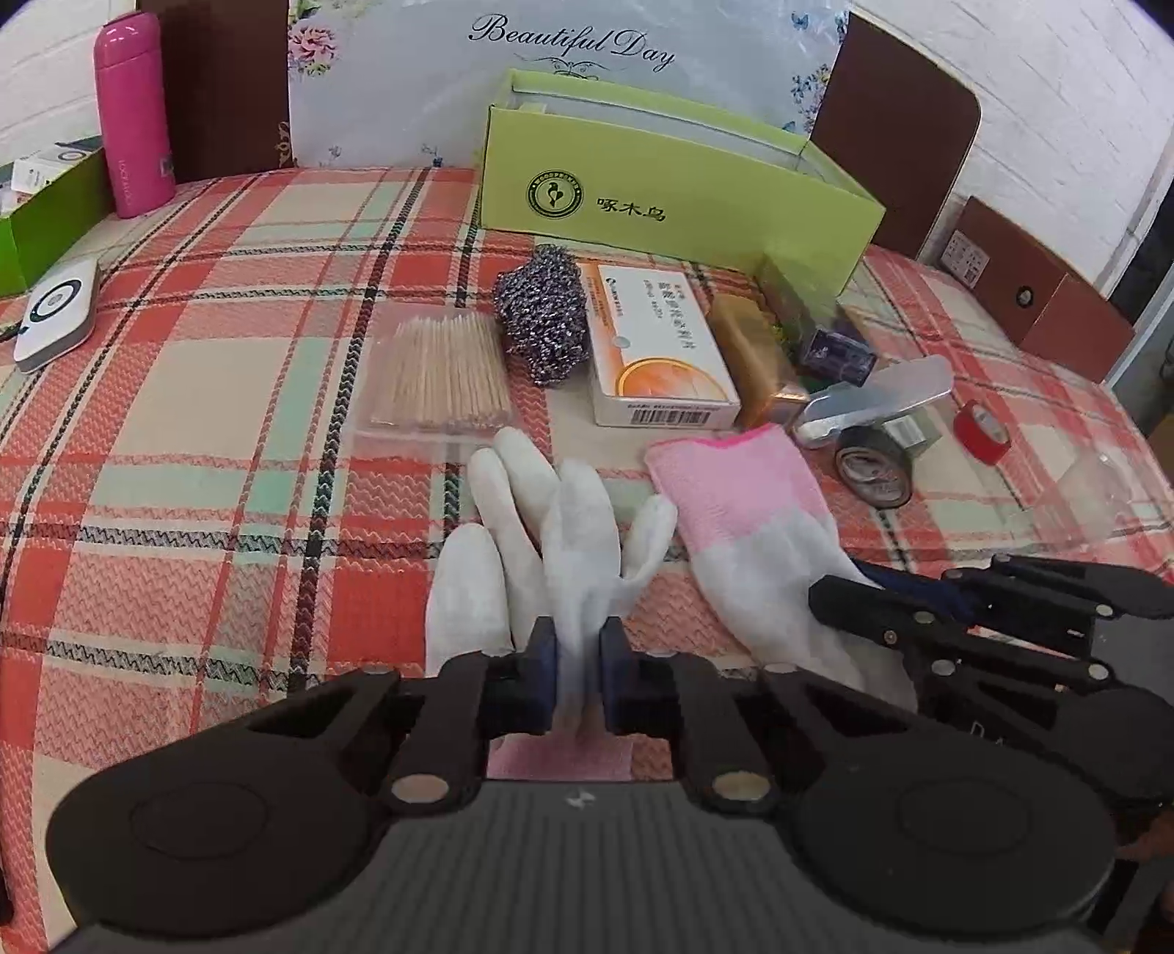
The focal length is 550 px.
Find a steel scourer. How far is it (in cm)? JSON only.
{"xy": [544, 323], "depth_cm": 23.0}
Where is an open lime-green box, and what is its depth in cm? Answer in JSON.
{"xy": [683, 177], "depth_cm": 29.8}
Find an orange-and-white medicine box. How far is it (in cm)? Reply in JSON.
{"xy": [661, 346], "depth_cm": 25.2}
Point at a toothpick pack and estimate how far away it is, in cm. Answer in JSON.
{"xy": [441, 375], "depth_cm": 23.2}
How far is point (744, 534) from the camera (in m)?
0.20
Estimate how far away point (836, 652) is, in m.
0.17
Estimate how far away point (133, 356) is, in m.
0.21
